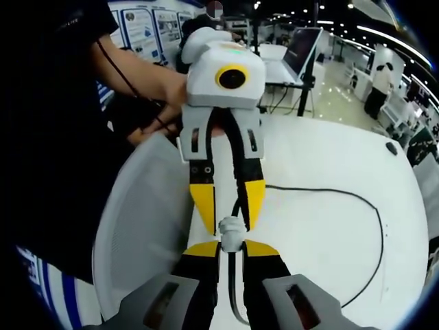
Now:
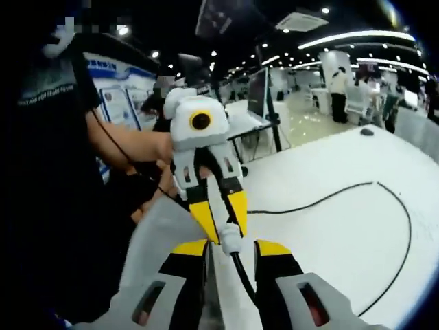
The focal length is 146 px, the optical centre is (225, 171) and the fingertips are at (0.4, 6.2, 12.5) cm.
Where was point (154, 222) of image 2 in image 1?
[143, 163]
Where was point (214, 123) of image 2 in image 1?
[248, 85]
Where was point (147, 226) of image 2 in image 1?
[135, 166]
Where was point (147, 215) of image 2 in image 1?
[138, 151]
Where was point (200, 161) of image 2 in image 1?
[216, 122]
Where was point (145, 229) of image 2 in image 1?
[132, 170]
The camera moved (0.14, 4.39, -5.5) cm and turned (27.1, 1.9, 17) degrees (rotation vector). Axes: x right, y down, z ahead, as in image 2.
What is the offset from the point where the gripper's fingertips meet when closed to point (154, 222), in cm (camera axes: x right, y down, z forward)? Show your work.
Same point in image 1: (143, 163)
Lens distortion: too large to triangulate
Depth ≈ 28.7 cm
Right of the camera ≈ -16.0 cm
Down from the camera ≈ 11.6 cm
From the fingertips = (right, down, depth) - fingertips = (-16.0, 11.6, 28.7) - (0.4, 6.2, 12.5) = (-16.4, 5.4, 16.2) cm
Would the fingertips close on that exact spot? no
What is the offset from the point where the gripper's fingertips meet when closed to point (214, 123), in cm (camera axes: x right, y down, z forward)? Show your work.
Same point in image 1: (248, 85)
Lens distortion: significant, but it mostly cancels in the depth
Without the rotation = (248, 85) rotated by (-27.1, -1.9, -17) degrees = (227, 160)
Parallax in y = 160 - 123 = 37 px
Pixels from centre = 160 - 171 = -11 px
Depth = (focal length · move down - pixels from centre · move ahead) / parallax = (146 · 4.39 - (-11) · (-5.5)) / 37 = (640.94 - 60.5) / 37 = 580.44 / 37 = 15.7 cm
Right of the camera ≈ -1.2 cm
Down from the camera ≈ -5.4 cm
From the fingertips = (right, down, depth) - fingertips = (-1.2, -5.4, 15.7) - (0.4, 6.2, 12.5) = (-1.6, -11.6, 3.2) cm
Would the fingertips close on that exact spot? no
